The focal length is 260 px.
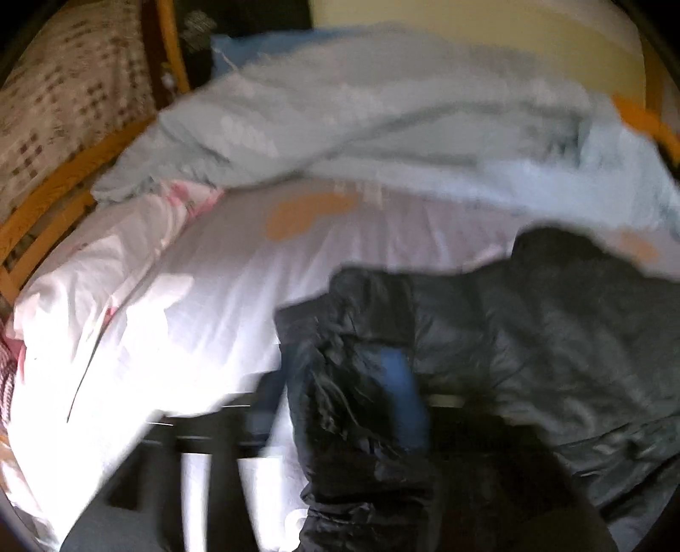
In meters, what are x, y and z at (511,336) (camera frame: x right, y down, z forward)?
(0.102, 0.031, 0.128)

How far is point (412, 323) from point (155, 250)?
40.5 cm

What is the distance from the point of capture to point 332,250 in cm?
28.7

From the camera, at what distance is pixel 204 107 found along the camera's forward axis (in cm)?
40.2

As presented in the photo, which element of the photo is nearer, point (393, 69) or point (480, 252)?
point (480, 252)

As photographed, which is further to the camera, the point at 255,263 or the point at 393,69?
the point at 393,69

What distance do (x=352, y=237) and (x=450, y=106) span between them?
0.31 m

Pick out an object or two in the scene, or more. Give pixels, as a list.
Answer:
- pink-white quilt [106,271]
- wooden bed rail [55,199]

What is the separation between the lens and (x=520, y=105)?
0.33m

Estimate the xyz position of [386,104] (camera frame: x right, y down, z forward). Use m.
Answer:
(0.079, -0.290, 0.347)

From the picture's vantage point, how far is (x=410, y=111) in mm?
353

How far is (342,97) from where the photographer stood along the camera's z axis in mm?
358

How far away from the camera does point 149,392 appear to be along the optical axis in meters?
0.18

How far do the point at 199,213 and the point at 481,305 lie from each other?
1.536 feet

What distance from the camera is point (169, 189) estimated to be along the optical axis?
15.47 inches

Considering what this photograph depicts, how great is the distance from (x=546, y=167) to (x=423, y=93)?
234 mm

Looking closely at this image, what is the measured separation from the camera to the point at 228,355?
203mm

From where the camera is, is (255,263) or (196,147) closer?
(255,263)
